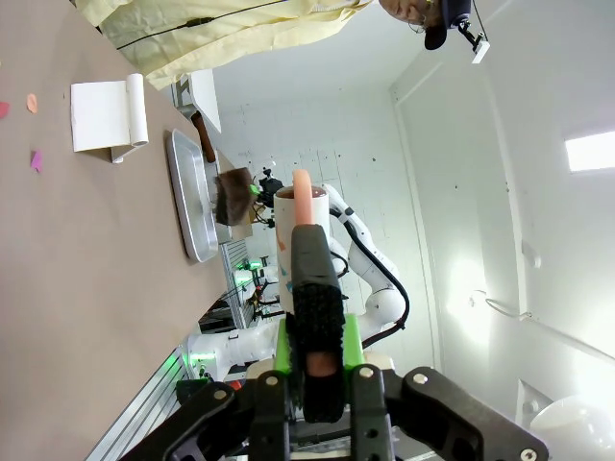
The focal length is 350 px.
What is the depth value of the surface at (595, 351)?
It's roughly 1.79 meters from the lens.
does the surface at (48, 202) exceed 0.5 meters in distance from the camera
no
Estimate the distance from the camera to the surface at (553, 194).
2.07 meters from the camera.
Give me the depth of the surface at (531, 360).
The surface at (531, 360) sits about 2.52 meters away.
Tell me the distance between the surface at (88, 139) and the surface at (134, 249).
Roughly 0.21 meters.
